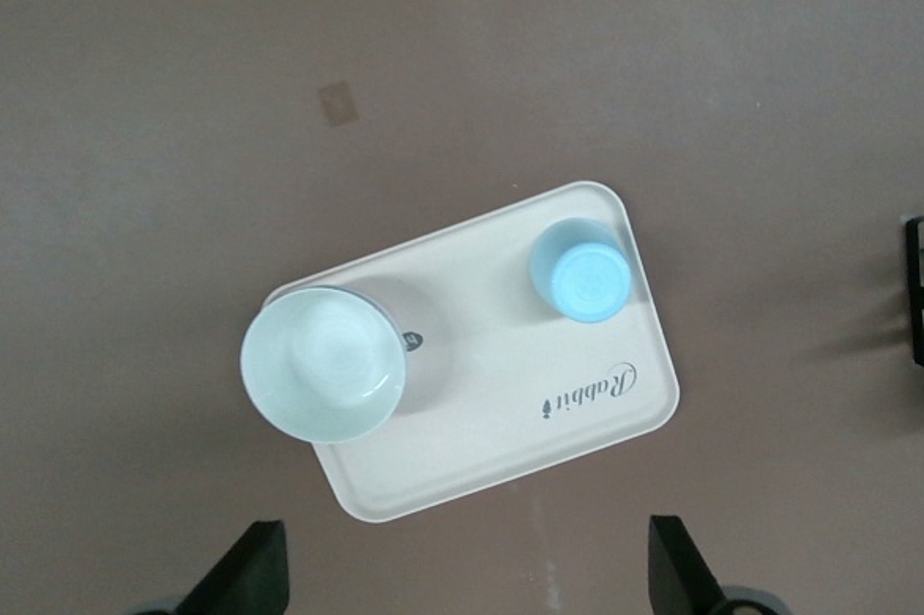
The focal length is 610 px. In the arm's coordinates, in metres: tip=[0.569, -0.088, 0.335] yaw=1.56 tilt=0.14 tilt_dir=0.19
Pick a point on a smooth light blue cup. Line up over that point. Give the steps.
Smooth light blue cup: at (579, 272)
Spot straight below the gripper: (484, 282)
Error right in the picture ≈ 0.065 m
Error up in the picture ≈ 0.023 m
Picture right, in the arm's axes = (cos(yaw), sin(yaw)) = (cos(1.56), sin(1.56)) = (0.011, 1.000)
Picture up, in the arm's axes = (-sin(yaw), cos(yaw)) = (-1.000, 0.011)
Move = error right × picture right + error up × picture up = 0.065 × (0.011, 1.000) + 0.023 × (-1.000, 0.011) = (-0.022, 0.065) m
Target = tip + move = (0.569, -0.088) + (-0.022, 0.065) = (0.547, -0.023) m
Length of the move = √((-0.022)² + 0.065²) = 0.069 m
Already lined up (within 0.02 m)? 0.069 ≥ 0.02, so no
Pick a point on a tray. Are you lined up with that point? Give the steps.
Tray: at (521, 390)
Spot straight below the gripper: (484, 282)
Error right in the picture ≈ 0.028 m
Error up in the picture ≈ -0.093 m
Picture right, in the arm's axes = (cos(yaw), sin(yaw)) = (cos(1.56), sin(1.56)) = (0.011, 1.000)
Picture up, in the arm's axes = (-sin(yaw), cos(yaw)) = (-1.000, 0.011)
Move = error right × picture right + error up × picture up = 0.028 × (0.011, 1.000) + (-0.093) × (-1.000, 0.011) = (0.093, 0.027) m
Target = tip + move = (0.569, -0.088) + (0.093, 0.027) = (0.662, -0.061) m
Length of the move = √(0.093² + 0.027²) = 0.097 m
Lined up (within 0.02 m)? 0.097 ≥ 0.02, so no
